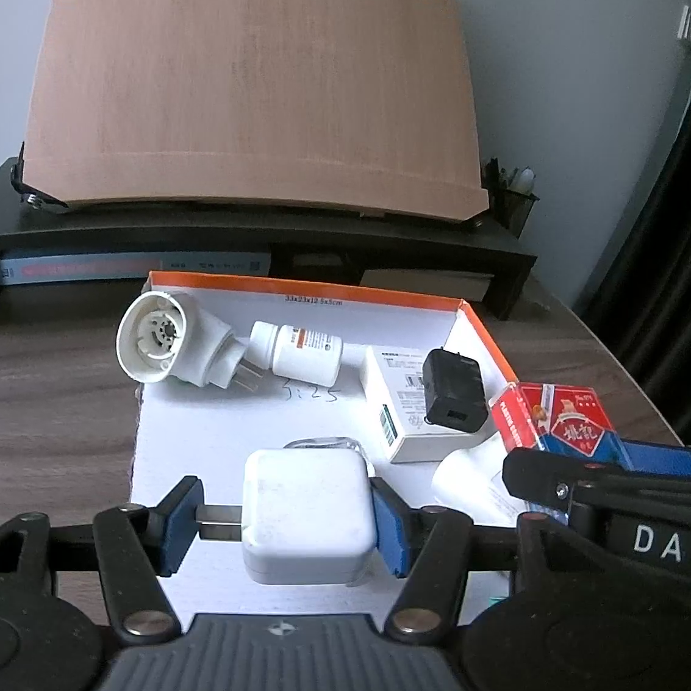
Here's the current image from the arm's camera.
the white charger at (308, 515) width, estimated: 3.7 cm
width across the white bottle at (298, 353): 3.0 cm
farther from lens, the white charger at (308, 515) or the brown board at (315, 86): the brown board
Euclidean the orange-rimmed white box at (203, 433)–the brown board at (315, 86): 27.6 cm
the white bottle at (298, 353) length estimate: 5.5 cm
